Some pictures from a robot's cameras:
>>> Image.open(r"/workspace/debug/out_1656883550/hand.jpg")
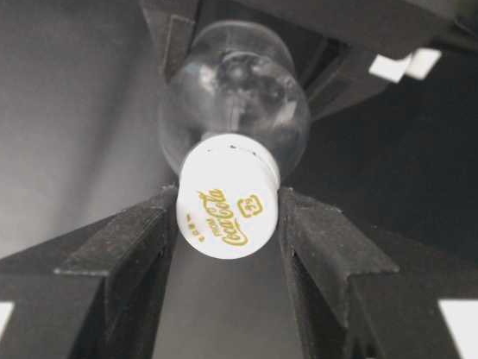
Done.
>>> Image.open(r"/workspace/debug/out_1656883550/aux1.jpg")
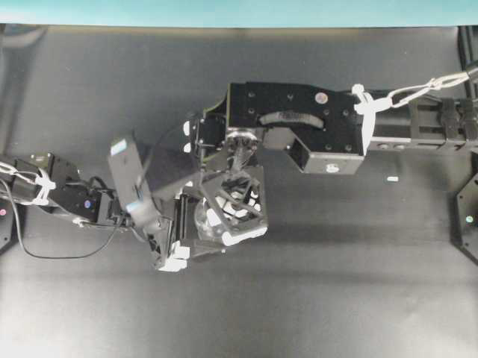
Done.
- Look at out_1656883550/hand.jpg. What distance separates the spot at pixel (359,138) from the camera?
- approximately 35.7 centimetres
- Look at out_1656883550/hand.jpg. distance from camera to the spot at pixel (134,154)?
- approximately 36.2 centimetres
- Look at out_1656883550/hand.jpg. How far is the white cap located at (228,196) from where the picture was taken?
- approximately 15.1 centimetres
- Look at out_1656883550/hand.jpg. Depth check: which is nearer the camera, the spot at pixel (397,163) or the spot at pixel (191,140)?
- the spot at pixel (191,140)
